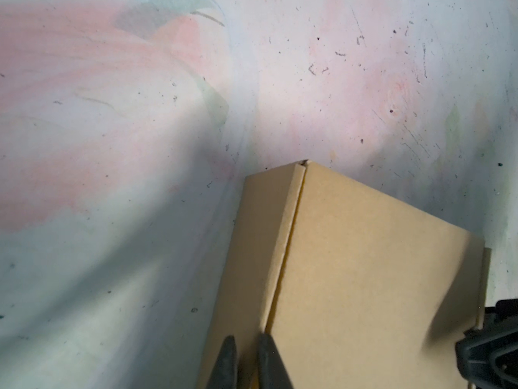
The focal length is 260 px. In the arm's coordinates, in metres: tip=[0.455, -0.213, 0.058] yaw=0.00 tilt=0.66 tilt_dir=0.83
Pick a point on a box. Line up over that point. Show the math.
Box: pixel (353, 276)
Spot straight below the gripper: (199, 299)
Offset right in the image ≈ 0.053 m
Offset up in the image ≈ 0.018 m
Image right, in the arm's axes = (cos(yaw), sin(yaw)) = (cos(0.00), sin(0.00)) = (1.000, 0.000)
Image up, in the arm's axes = (-sin(yaw), cos(yaw)) = (0.000, 1.000)
Move = offset right × image right + offset up × image up = 0.053 × (1.000, 0.000) + 0.018 × (0.000, 1.000) = (0.053, 0.018) m
Target = tip + move = (0.455, -0.213) + (0.053, 0.018) = (0.508, -0.195) m
Distance to move = √(0.053² + 0.018²) = 0.056 m
Already lined up (within 0.02 m)? 0.056 ≥ 0.02, so no
